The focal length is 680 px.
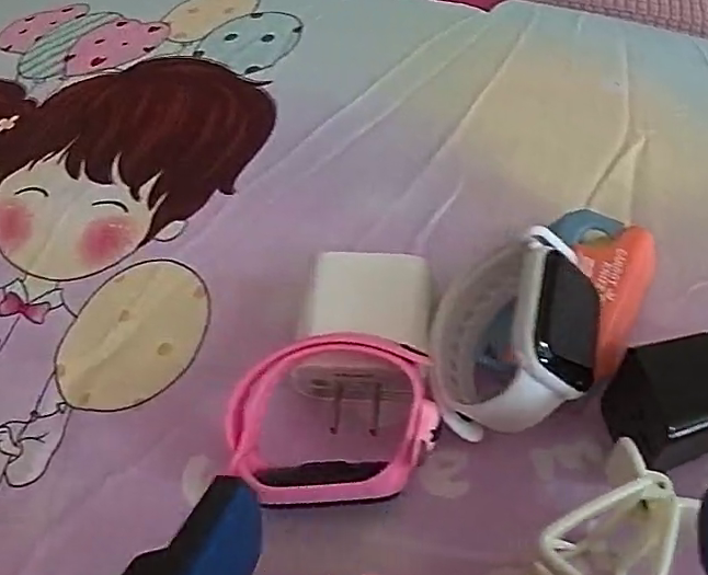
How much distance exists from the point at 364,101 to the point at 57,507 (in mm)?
215

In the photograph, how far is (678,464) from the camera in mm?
183

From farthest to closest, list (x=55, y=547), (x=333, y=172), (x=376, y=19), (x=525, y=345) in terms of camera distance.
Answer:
(x=376, y=19), (x=333, y=172), (x=55, y=547), (x=525, y=345)

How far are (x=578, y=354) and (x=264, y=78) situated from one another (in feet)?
0.711

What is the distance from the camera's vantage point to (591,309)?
19.1 cm

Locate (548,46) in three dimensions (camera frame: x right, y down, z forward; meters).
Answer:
(0.096, -0.126, 0.322)

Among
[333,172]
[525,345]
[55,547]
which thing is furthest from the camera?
[333,172]

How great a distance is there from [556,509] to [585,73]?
8.45 inches

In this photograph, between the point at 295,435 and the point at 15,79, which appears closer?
the point at 295,435

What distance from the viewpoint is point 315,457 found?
20.2 cm

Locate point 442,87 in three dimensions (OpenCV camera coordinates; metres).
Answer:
(0.039, -0.095, 0.306)

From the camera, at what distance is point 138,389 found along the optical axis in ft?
0.753

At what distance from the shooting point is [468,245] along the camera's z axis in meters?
0.248

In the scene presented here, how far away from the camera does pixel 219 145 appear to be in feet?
0.966

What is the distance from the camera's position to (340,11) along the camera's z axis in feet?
1.172

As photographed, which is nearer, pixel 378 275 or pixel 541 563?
pixel 541 563

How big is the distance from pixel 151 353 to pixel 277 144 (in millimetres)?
109

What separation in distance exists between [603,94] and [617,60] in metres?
0.033

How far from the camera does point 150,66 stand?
341mm

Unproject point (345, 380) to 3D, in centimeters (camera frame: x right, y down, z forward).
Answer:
(-0.3, 2.9, 20.7)

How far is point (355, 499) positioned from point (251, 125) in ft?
0.595

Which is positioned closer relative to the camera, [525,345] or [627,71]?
[525,345]

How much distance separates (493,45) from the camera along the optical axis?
0.324 meters
